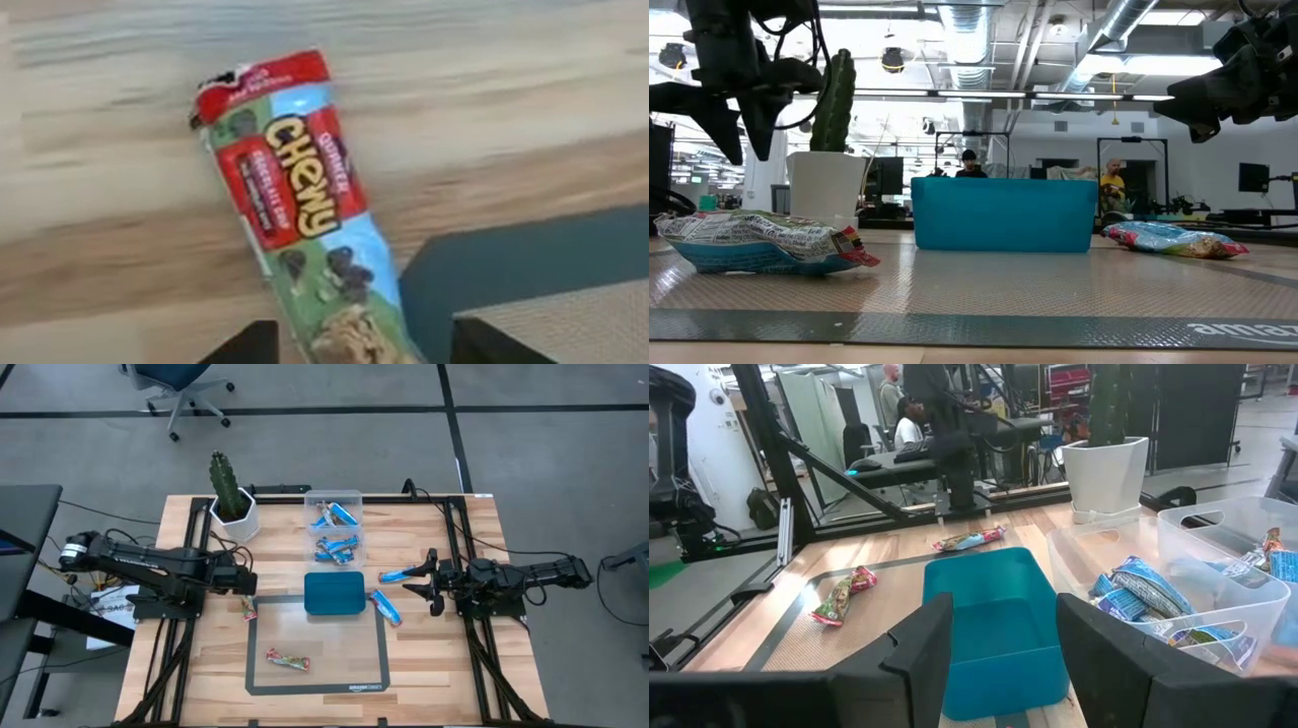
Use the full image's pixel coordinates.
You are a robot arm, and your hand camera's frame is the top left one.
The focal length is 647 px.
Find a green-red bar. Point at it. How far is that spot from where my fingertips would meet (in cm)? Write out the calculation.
Where the fingertips would meet: at (371, 351), depth ≈ 11.0 cm
Green-red bar: at (331, 281), depth ≈ 18.6 cm
Ahead = object depth − fingertip depth = 18.6 − 11.0 = 7.6 cm
Right of the fingertips ≈ -0.4 cm
Down from the fingertips ≈ -0.7 cm
Distance = √(ahead² + right² + down²) = √(7.6² + (-0.4)² + (-0.7)²) = 7.6 cm
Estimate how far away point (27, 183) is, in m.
0.18
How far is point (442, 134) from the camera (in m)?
0.20
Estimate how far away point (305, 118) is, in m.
0.18
